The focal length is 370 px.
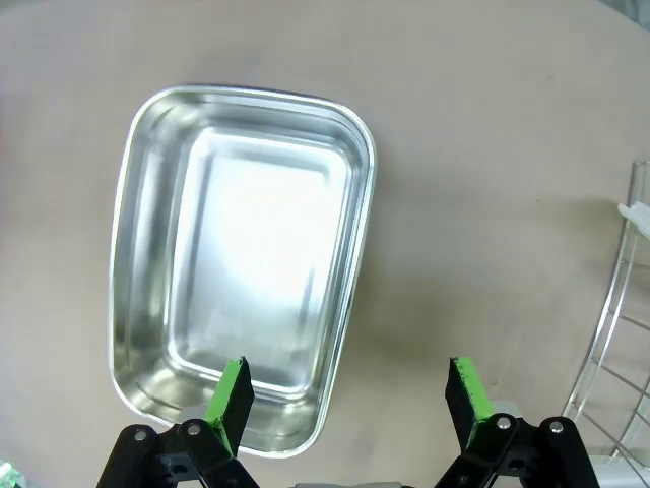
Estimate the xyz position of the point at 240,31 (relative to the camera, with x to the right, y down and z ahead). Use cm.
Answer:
(-5.6, -14.6, 20.7)

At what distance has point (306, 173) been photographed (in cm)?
21.1

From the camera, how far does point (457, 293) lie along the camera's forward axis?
0.215m

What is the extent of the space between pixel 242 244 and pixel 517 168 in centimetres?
17.7

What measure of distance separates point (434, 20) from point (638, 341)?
0.279 meters

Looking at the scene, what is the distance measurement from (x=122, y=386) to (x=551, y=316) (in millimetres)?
272

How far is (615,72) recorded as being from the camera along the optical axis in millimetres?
186

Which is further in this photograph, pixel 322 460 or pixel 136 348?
pixel 322 460

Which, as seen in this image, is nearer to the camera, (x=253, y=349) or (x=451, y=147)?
(x=451, y=147)

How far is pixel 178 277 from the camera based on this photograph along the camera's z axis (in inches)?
8.85

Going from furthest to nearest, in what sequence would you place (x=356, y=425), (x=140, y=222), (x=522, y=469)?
(x=356, y=425)
(x=140, y=222)
(x=522, y=469)

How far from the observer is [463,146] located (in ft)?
0.672

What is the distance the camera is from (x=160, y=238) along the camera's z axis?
8.24 inches

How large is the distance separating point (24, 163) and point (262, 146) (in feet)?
0.718

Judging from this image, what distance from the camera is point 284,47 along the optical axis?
20.6 cm

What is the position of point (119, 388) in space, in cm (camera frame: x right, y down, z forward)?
(-11.8, 7.7, 17.8)

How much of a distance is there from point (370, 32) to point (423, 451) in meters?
0.284

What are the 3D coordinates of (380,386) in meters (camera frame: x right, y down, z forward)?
(0.036, 0.086, 0.225)

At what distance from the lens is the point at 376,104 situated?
206 millimetres

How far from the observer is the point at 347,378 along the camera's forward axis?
0.226 m

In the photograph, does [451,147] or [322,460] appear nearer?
[451,147]

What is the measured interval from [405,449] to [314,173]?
0.644 ft

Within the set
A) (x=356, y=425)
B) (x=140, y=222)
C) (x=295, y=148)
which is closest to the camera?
(x=140, y=222)
